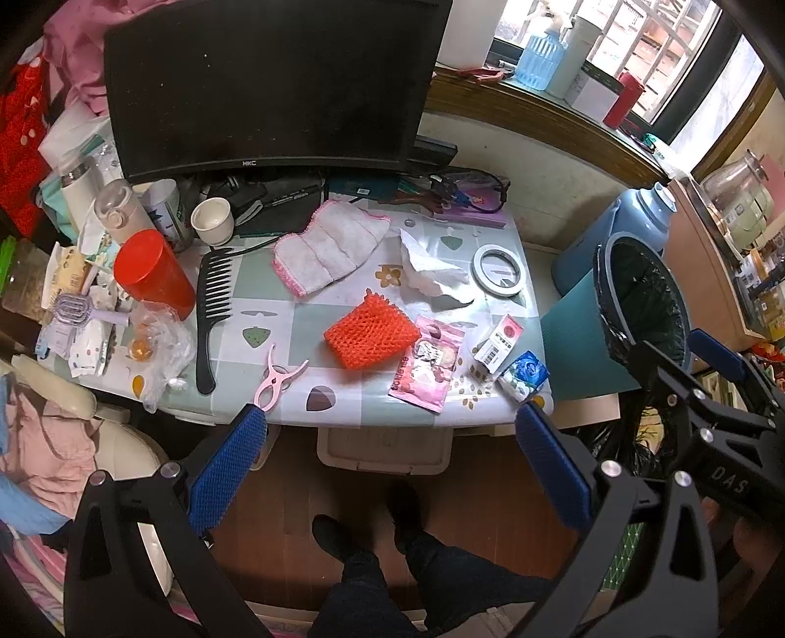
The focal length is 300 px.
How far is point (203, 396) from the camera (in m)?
0.354
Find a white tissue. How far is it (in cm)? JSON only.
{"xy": [431, 275], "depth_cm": 44.6}
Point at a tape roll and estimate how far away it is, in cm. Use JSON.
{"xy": [503, 291], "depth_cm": 48.4}
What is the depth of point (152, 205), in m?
0.328
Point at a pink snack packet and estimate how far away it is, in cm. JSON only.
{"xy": [426, 368], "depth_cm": 41.4}
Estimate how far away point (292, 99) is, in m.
0.324
